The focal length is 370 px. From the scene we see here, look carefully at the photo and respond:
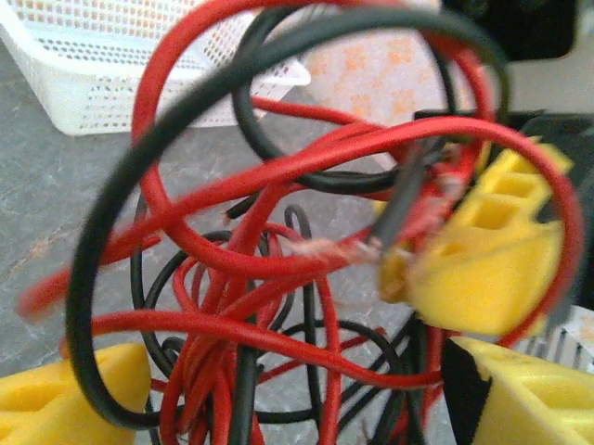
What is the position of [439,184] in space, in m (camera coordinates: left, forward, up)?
(-0.028, 0.069, 0.007)

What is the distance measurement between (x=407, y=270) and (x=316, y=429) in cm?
25.5

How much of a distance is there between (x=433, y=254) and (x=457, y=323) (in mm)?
19

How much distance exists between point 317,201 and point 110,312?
306mm

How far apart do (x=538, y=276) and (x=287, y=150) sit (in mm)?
492

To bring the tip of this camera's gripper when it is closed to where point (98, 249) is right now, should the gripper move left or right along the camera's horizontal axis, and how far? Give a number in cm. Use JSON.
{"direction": "left", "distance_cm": 2.9}

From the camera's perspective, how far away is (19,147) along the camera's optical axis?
1.105ft

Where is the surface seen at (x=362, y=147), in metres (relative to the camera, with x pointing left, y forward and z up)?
(-0.012, 0.061, 0.013)

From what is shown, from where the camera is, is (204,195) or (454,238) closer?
(204,195)

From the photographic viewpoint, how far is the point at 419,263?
0.301 ft

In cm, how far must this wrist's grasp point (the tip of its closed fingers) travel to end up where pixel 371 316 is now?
33.4

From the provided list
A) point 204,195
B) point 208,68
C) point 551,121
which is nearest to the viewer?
point 204,195

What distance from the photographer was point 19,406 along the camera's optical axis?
69 millimetres

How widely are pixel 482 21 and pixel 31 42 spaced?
1.035ft

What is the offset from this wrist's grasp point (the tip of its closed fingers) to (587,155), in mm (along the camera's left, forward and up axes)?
(-80, 6, 53)

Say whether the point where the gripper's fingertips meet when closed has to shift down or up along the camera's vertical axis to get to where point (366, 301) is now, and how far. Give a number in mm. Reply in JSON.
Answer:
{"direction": "down", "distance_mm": 56}

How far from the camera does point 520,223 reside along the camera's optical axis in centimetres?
8.9

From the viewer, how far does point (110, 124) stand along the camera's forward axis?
38.1 cm

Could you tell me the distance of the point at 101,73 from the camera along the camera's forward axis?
0.297 meters

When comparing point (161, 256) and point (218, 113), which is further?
point (218, 113)

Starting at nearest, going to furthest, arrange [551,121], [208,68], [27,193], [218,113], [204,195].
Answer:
[204,195] < [551,121] < [27,193] < [218,113] < [208,68]

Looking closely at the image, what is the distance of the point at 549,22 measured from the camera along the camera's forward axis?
0.373ft

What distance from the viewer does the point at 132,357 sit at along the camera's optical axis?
0.280 feet

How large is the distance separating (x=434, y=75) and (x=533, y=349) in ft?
1.548

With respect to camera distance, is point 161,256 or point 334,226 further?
point 334,226

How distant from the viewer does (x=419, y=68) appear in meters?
0.658

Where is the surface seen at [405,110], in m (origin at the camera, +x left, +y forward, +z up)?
(-0.214, 0.693, 0.215)
